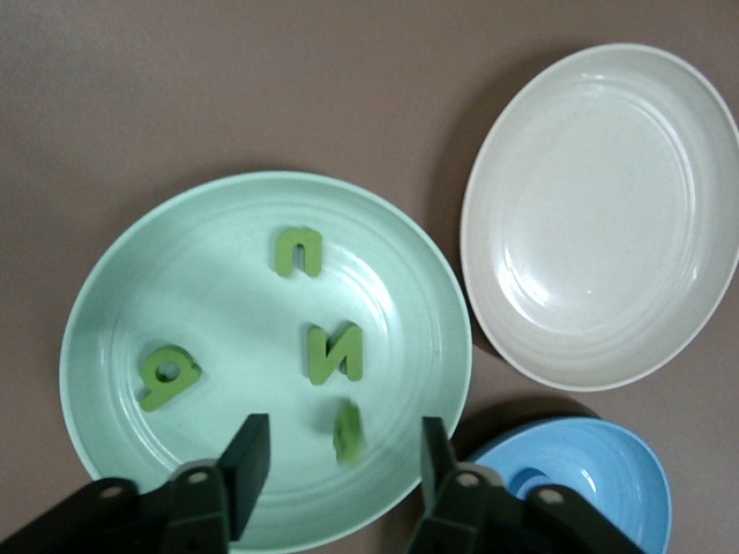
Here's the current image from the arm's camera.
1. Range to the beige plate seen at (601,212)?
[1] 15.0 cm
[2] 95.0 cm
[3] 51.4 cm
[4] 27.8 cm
4
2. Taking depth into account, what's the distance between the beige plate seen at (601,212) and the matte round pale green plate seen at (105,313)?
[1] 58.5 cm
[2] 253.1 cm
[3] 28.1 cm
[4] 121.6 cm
3
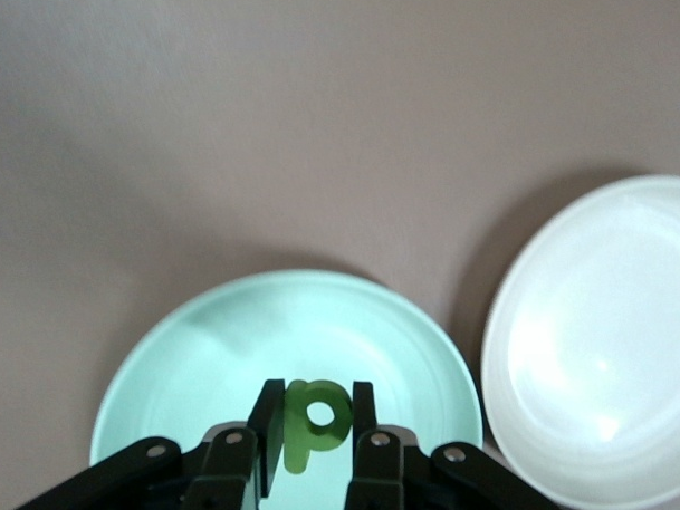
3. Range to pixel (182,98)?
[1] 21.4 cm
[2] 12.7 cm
1
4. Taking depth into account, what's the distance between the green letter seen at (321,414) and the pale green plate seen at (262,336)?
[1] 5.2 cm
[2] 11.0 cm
1
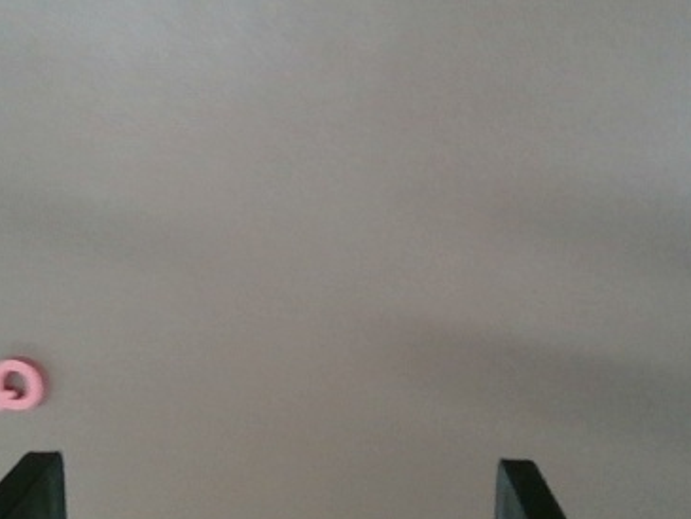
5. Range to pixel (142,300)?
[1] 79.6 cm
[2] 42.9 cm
2
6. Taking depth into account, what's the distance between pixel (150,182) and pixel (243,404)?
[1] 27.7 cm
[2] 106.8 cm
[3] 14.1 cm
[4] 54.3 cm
3
